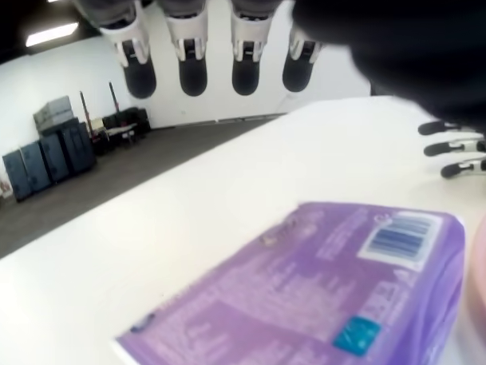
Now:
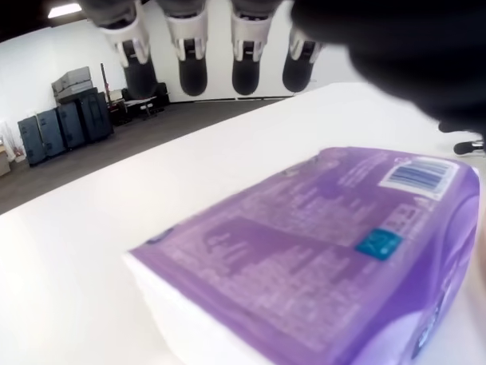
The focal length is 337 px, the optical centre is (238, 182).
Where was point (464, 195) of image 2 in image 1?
[447, 255]
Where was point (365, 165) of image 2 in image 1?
[344, 230]
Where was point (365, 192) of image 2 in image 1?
[344, 266]
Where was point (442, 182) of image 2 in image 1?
[424, 245]
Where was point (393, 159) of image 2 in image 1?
[372, 218]
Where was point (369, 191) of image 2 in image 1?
[348, 265]
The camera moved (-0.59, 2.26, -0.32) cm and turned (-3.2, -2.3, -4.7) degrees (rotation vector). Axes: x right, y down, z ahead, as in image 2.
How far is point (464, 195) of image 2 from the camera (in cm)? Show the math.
Match in image 1: (447, 255)
Lens distortion: too large to triangulate
Depth ≈ 9.9 cm
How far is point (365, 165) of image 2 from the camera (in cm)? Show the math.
Match in image 1: (344, 230)
Lens distortion: too large to triangulate
Depth ≈ 12.9 cm
